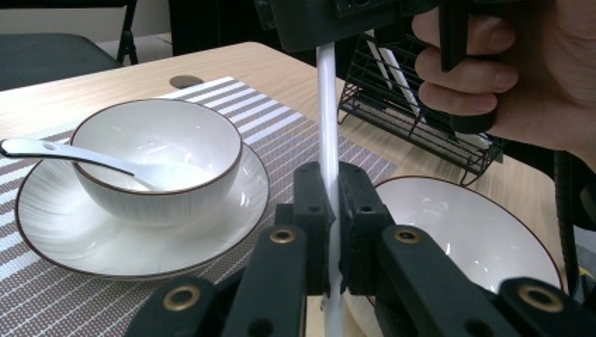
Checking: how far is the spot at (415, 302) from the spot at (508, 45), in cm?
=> Close to 14.5 centimetres.
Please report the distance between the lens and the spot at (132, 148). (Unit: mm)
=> Depth: 248 millimetres.
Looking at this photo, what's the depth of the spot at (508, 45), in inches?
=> Roughly 5.7 inches.
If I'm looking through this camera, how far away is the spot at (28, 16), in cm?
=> That's 119.7 centimetres.
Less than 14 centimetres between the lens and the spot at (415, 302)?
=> Yep
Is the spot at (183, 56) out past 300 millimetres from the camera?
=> Yep
